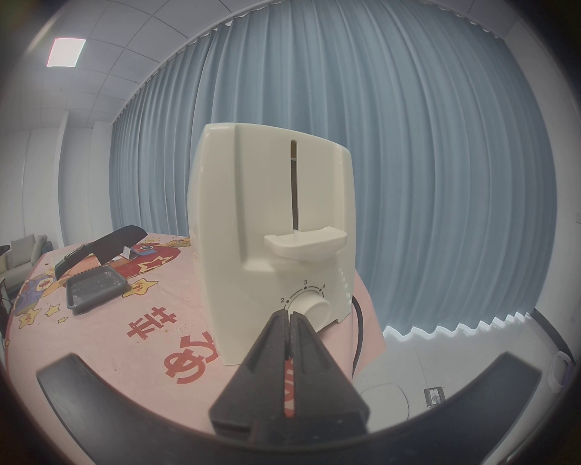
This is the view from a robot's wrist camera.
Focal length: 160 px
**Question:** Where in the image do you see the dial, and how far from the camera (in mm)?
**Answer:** [308, 306], 97 mm

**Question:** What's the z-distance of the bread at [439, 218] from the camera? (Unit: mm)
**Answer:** Bread not visible.

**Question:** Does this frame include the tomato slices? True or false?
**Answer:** False.

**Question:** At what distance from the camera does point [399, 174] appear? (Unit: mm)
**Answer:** 677 mm.

